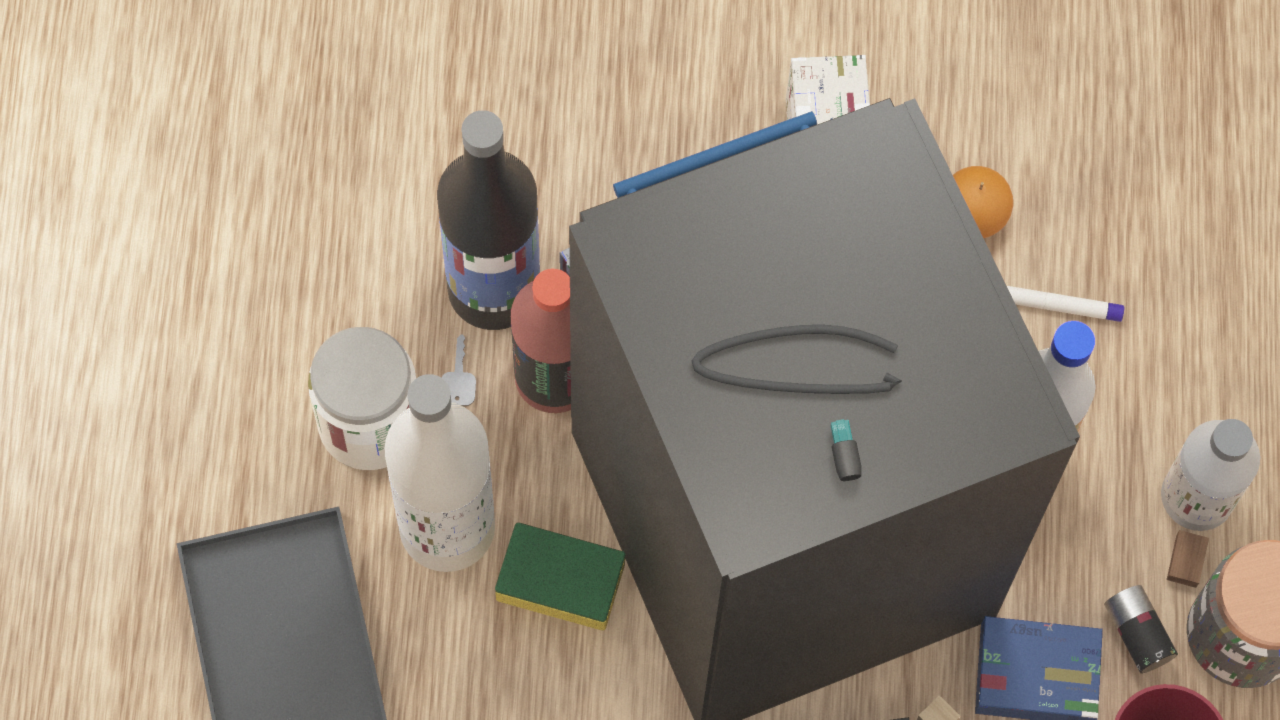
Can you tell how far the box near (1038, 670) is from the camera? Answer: 2.32 meters
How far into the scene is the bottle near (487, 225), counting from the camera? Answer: 2.26 meters
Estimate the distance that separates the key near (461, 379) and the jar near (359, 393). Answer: 0.15 meters
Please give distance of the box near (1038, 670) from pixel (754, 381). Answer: 0.47 meters
